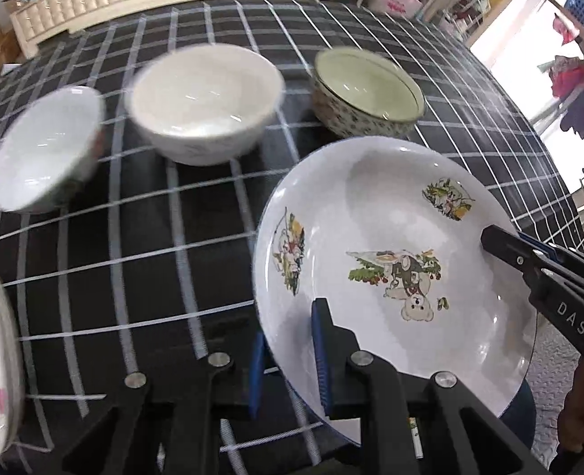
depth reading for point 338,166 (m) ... 0.148
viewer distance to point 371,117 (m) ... 0.185
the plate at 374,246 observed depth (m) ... 0.155
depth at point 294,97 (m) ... 0.255
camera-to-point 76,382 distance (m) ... 0.132
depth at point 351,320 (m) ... 0.134
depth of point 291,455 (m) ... 0.144
